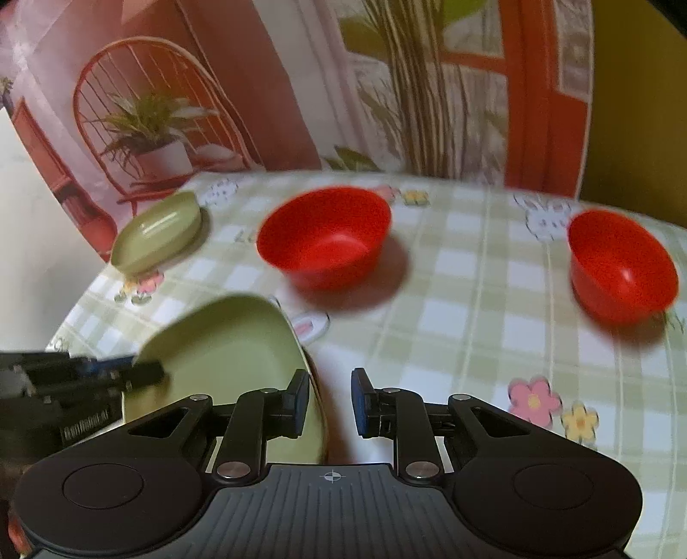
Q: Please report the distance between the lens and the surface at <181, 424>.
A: The depth is 7.2 cm.
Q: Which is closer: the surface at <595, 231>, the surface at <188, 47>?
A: The closer one is the surface at <595, 231>.
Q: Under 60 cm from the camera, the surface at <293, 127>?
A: Yep.
